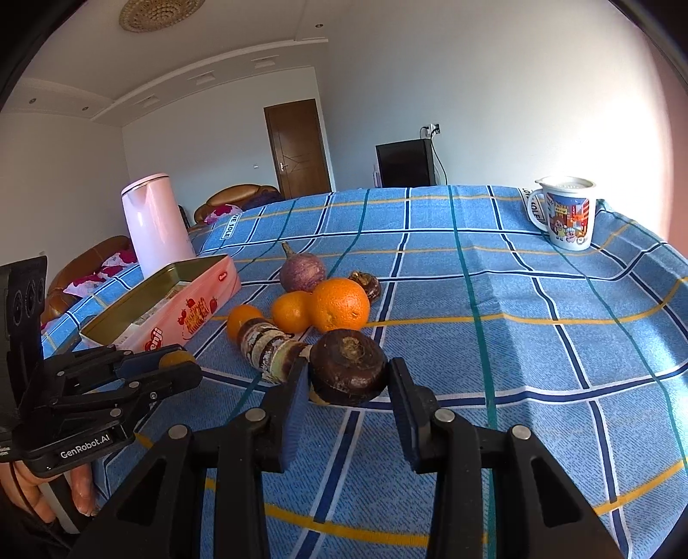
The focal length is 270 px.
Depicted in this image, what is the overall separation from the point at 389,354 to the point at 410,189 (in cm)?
36.8

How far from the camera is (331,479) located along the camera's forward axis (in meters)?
0.108

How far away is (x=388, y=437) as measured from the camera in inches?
4.93

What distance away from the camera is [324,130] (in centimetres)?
388.3

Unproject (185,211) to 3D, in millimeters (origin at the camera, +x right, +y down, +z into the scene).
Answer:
(-2693, -1412, 3626)

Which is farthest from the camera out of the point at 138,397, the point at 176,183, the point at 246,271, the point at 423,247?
the point at 176,183

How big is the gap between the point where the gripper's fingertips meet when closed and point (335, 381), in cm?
2.2

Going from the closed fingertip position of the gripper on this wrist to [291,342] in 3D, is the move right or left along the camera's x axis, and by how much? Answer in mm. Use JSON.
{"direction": "left", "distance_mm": 37}

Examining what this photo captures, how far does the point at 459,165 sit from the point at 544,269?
1474 mm

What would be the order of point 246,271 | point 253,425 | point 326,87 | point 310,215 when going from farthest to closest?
point 326,87
point 310,215
point 246,271
point 253,425

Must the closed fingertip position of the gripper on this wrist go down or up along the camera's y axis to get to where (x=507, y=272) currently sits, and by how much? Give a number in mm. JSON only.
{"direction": "up", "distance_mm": 61}

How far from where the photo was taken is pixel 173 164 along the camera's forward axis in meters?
3.242

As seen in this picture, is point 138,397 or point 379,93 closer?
point 138,397

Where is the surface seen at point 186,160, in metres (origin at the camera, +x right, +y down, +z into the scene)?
(-2.626, -2.216, 3.303)

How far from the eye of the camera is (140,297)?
30.0cm

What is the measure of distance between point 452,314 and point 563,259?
211mm

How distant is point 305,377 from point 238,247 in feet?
1.501

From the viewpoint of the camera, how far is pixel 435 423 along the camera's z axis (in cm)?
7.1

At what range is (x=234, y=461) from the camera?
0.174ft

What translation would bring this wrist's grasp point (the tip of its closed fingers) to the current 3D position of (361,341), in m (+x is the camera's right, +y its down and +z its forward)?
(0.006, -0.015, -0.005)

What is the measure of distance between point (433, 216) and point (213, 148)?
4.390 metres

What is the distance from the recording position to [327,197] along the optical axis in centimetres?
50.0

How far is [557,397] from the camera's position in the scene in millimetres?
113

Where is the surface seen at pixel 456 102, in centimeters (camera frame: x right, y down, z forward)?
(64.5, -114.9, 115.0)

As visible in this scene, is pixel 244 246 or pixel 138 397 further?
pixel 244 246

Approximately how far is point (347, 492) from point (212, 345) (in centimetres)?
18.0

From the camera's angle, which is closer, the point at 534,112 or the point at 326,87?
the point at 534,112
